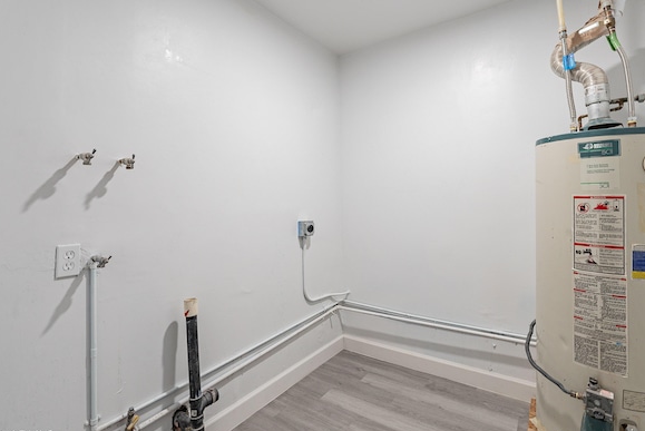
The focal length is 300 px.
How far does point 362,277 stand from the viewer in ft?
8.70

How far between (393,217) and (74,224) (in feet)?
6.67

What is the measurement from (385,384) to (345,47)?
2.77 metres

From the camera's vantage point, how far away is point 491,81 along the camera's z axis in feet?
6.67

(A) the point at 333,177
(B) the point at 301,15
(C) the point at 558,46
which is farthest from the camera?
(A) the point at 333,177

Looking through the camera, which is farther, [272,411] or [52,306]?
[272,411]

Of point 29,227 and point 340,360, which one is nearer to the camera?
point 29,227

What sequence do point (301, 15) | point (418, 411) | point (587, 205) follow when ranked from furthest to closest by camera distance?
point (301, 15) → point (418, 411) → point (587, 205)

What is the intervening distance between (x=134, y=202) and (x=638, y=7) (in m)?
2.80

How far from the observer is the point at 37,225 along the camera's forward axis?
1.13 metres

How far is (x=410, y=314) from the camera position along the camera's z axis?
237cm

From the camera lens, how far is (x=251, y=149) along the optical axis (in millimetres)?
1958

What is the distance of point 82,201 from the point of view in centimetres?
125

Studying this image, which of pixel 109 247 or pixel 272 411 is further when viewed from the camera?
pixel 272 411

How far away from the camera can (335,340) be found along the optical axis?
264 cm

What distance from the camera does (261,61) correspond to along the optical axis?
2.05m

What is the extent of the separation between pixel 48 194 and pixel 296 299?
158 cm

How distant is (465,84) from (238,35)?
5.21ft

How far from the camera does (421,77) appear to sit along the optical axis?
232 centimetres

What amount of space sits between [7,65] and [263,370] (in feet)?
6.36

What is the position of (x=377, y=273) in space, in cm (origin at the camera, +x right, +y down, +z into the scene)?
(48, 51, 257)

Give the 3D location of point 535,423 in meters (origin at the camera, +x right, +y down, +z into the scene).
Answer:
(1.00, 0.97, 1.34)

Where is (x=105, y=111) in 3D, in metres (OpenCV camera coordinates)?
(-0.94, -0.45, 1.32)
